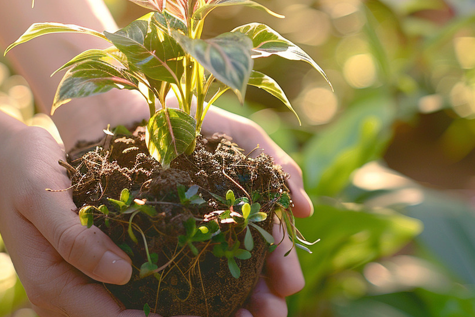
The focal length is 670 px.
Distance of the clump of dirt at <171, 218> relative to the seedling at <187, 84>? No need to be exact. 0.07 m
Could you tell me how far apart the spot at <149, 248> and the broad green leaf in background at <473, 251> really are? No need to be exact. 0.35 m
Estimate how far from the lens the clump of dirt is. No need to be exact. 0.29 m
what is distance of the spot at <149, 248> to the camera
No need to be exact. 0.30 m
